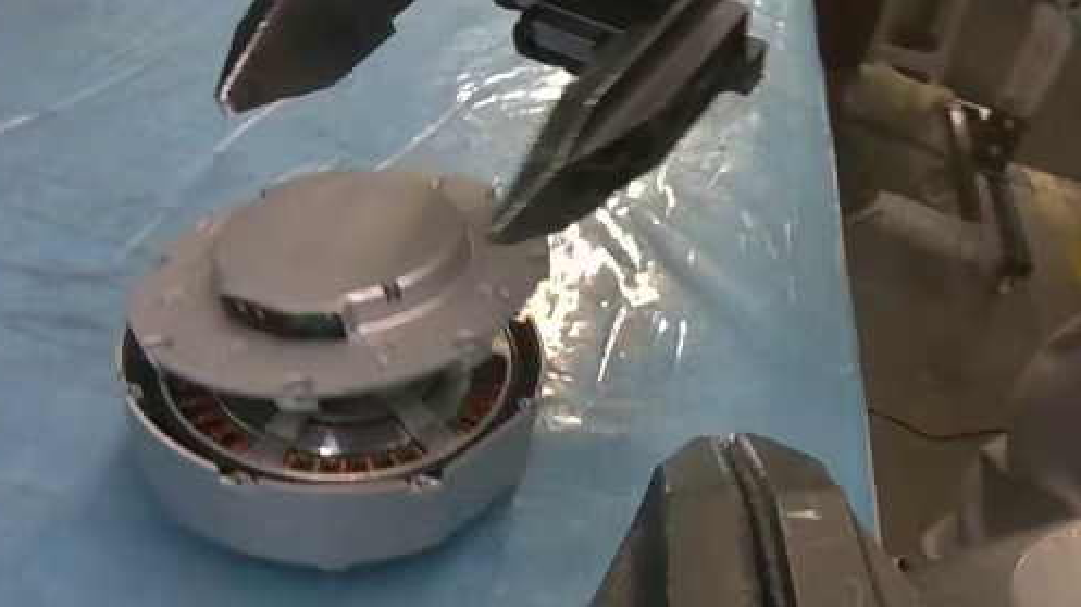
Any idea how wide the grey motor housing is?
Approx. 91 millimeters.
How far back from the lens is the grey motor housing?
Approx. 170 millimeters.
